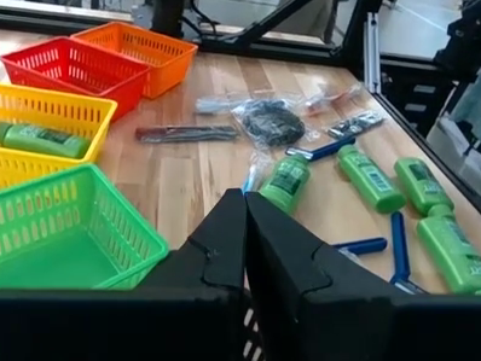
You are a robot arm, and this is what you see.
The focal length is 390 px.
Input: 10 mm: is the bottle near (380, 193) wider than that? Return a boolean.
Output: True
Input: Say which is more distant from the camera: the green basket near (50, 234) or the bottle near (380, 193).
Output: bottle
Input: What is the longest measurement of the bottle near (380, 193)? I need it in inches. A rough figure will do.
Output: 4
